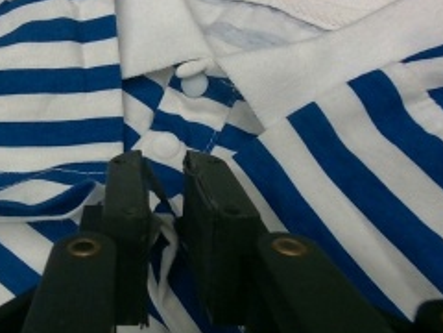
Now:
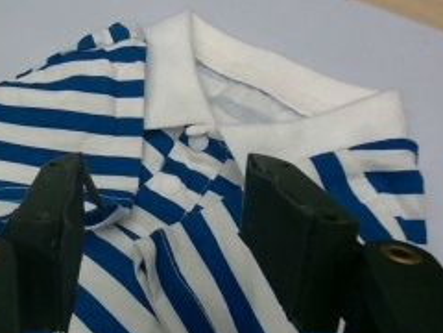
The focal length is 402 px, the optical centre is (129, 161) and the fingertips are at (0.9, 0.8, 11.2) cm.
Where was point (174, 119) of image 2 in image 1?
[159, 59]
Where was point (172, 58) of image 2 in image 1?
out of view
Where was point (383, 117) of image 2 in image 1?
out of view
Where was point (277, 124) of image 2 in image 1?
[297, 45]
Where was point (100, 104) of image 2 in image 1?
[62, 54]
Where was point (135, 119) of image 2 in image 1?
[109, 67]
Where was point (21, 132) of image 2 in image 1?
out of view
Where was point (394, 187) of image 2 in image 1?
out of view
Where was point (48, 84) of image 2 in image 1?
out of view
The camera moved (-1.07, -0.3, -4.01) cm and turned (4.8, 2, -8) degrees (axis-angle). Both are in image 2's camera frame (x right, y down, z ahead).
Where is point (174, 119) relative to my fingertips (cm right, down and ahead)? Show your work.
Match in image 1: (159, 59)
Lens distortion: small
Without the rotation = (159, 59) rotated by (-4.8, -2, 8) degrees = (156, 98)
Disparity in y = 98 - 119 = -21 px
Pixels from centre = 98 - 161 = -63 px
Depth = (focal length * move down - pixels from centre * move ahead) / disparity = (402 * (-0.3) - (-63) * (-4.01)) / (-21) = (-120.6 - 252.63) / (-21) = -373.23 / (-21) = 17.8 cm
Right of the camera = (x - centre x) * depth / focal length = (174 - 129) * 17.8 / 402 = 2.0 cm
Down from the camera = (y - centre y) * depth / focal length = (119 - 161) * 17.8 / 402 = -1.9 cm
From the fingertips = (right, down, depth) - fingertips = (2.0, -1.9, 17.8) - (0.9, 0.8, 11.2) = (1.1, -2.7, 6.6) cm
Would the fingertips close on that exact spot? no
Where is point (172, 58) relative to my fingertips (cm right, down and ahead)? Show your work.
Match in image 1: out of view, so can't triangulate
Depth: about 19.7 cm
Right of the camera = (x - centre x) * depth / focal length = (172 - 129) * 19.7 / 402 = 2.1 cm
Down from the camera = (y - centre y) * depth / focal length = (58 - 161) * 19.7 / 402 = -5.0 cm
From the fingertips = (right, down, depth) - fingertips = (2.1, -5.0, 19.7) - (0.9, 0.8, 11.2) = (1.2, -5.8, 8.5) cm
Would the fingertips close on that exact spot? no
